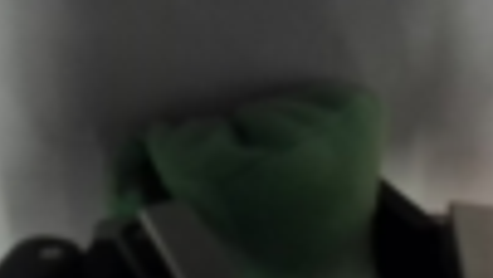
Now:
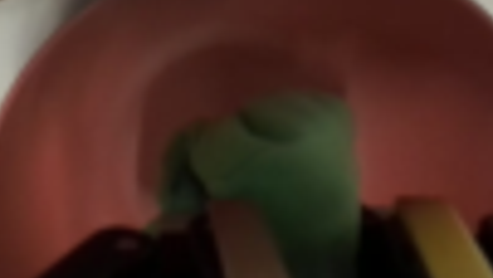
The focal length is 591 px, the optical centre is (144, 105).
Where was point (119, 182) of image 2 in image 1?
out of view
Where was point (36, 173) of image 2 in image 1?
out of view
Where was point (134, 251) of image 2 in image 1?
on the gripper
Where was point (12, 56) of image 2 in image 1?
out of view
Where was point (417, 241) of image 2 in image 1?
on the gripper
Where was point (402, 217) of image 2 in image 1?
on the gripper
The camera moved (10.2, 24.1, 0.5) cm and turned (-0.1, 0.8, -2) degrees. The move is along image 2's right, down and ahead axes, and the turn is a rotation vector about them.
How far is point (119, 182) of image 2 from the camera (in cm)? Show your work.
Same point in image 1: out of view, so can't triangulate
Depth by eye ≈ 22.7 cm
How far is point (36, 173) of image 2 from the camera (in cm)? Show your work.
Same point in image 1: out of view, so can't triangulate
Depth by eye ≈ 19.7 cm
